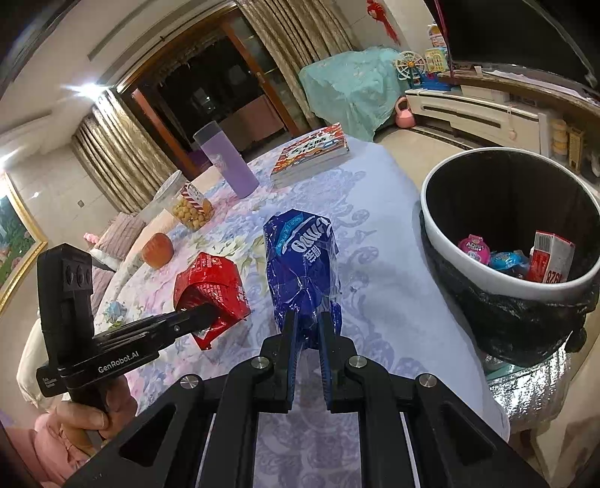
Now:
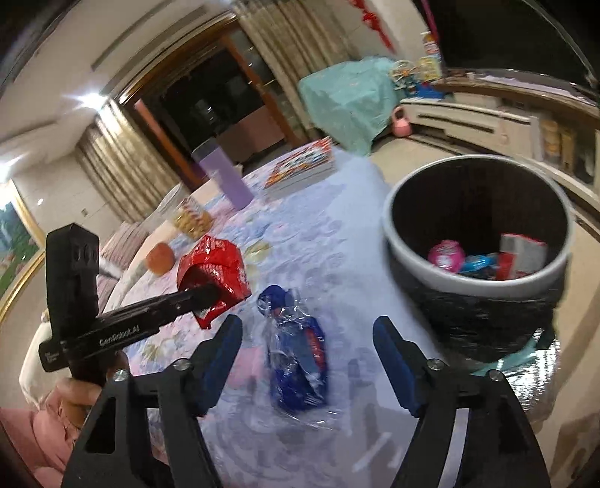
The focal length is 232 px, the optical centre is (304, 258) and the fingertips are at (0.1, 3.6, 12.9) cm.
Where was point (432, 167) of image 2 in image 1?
[462, 158]
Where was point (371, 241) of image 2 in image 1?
[403, 234]
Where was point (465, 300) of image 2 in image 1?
[516, 304]
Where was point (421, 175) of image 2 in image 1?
[452, 165]
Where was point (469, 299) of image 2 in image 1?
[521, 302]
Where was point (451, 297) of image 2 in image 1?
[501, 300]
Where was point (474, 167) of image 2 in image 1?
[506, 161]
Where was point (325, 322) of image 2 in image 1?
[359, 327]
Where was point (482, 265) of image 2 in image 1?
[512, 263]
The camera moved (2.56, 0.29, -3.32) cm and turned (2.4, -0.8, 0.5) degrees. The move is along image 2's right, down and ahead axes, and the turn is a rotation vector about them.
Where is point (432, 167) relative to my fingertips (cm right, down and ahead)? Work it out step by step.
In image 1: (462, 158)
Lens distortion: too large to triangulate
Depth ≈ 23.4 cm
Right of the camera ≈ 15.4 cm
Down from the camera ≈ -10.9 cm
Offset = (right, down, depth) - fingertips = (15.4, -10.9, 23.4) - (0.1, 3.6, 12.9) = (15.3, -14.5, 10.5) cm
Is that point where the fingertips would close? no
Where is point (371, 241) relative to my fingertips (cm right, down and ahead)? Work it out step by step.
In image 1: (403, 234)
Lens distortion: too large to triangulate
Depth ≈ 22.6 cm
Right of the camera ≈ 6.7 cm
Down from the camera ≈ -1.7 cm
Offset = (right, down, depth) - fingertips = (6.7, -1.7, 22.6) - (0.1, 3.6, 12.9) = (6.6, -5.3, 9.7) cm
Is that point where the fingertips would close? no
